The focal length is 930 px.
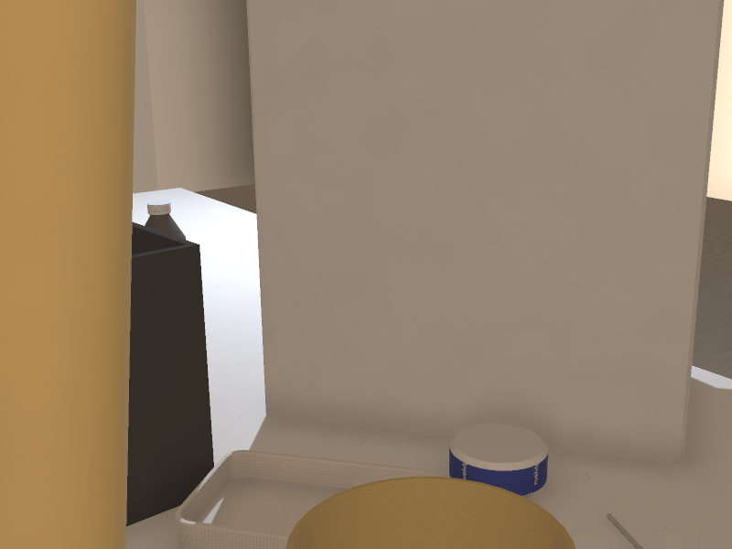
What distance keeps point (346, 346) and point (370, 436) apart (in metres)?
0.09

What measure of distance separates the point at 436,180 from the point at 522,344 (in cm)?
16.9

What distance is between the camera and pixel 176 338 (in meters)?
0.75

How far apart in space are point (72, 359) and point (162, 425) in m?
0.47

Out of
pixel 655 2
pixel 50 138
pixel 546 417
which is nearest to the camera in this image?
pixel 50 138

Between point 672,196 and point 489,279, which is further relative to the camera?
point 489,279

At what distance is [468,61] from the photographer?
0.80m

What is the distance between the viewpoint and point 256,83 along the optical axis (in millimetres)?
855

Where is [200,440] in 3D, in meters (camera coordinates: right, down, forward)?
(-0.139, 0.140, 0.782)

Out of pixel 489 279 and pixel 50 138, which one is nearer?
pixel 50 138

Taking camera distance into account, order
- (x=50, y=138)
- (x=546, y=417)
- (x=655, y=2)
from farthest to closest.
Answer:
(x=546, y=417) → (x=655, y=2) → (x=50, y=138)

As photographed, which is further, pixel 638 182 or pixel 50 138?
pixel 638 182

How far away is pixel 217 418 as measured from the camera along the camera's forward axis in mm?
947

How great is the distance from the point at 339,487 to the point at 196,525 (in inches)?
5.72

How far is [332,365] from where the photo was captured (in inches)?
35.88

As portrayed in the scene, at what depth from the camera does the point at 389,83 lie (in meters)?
0.82

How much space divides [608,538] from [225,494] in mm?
317

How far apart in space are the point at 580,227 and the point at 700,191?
0.10 meters

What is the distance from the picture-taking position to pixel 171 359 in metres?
0.75

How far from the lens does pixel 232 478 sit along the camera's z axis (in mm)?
816

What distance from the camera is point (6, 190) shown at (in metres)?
0.28

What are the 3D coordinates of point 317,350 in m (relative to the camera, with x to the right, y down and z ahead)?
(-0.048, 0.075, 0.912)

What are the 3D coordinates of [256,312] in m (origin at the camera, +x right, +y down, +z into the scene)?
(-0.150, 0.052, 1.277)
